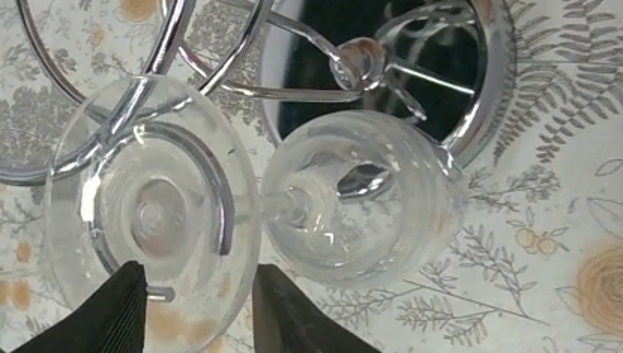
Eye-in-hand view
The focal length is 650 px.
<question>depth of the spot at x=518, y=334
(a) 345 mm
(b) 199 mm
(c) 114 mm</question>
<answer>(a)</answer>
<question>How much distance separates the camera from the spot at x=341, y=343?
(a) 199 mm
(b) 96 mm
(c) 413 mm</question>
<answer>(b)</answer>
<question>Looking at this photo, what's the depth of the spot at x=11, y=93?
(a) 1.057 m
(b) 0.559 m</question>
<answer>(b)</answer>
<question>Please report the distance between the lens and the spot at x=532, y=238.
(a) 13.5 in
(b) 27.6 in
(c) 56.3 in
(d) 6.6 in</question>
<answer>(a)</answer>
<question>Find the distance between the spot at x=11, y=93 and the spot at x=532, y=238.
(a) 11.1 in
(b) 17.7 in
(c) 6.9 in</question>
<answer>(b)</answer>
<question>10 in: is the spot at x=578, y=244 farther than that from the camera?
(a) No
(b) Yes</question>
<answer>(b)</answer>
